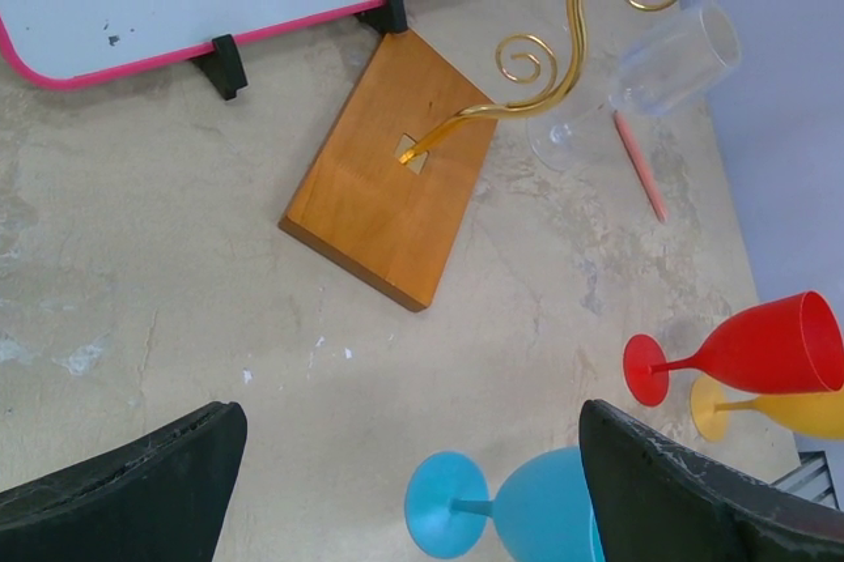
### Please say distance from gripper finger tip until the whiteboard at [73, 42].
About 28.6 cm straight-line.

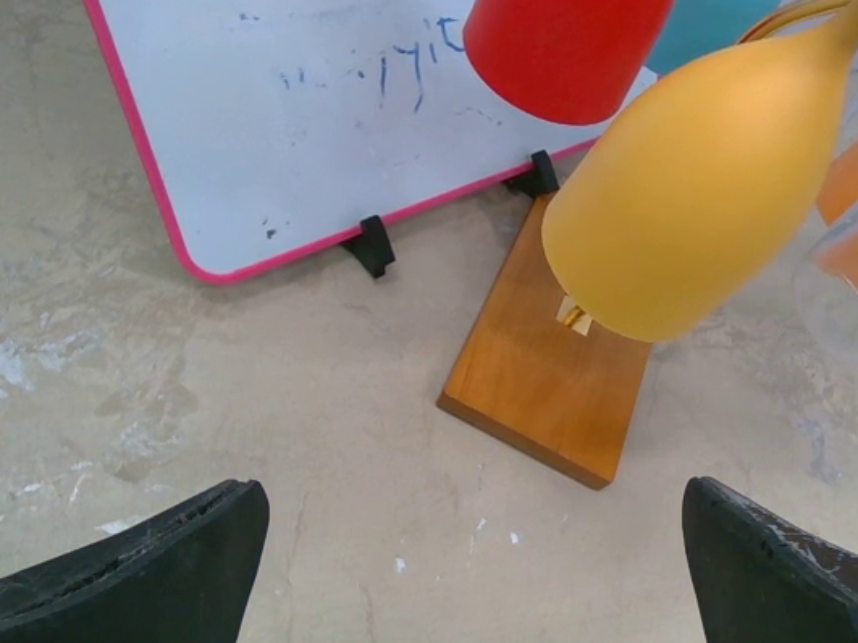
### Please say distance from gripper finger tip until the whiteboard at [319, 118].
About 31.4 cm straight-line.

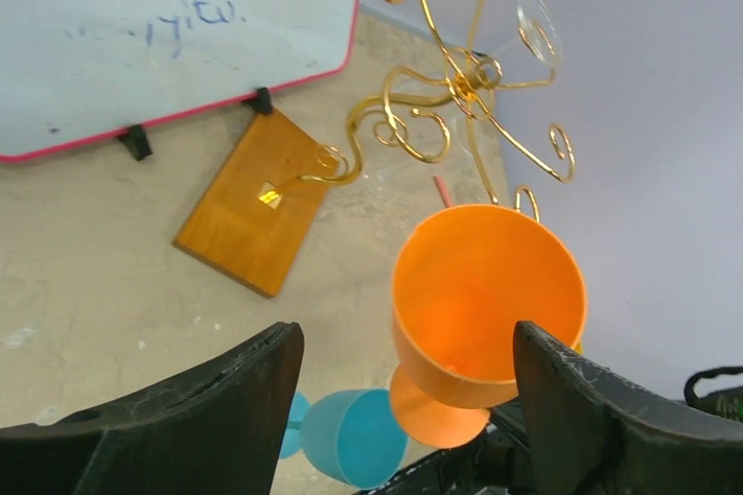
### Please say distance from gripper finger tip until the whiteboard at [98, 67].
About 40.0 cm straight-line.

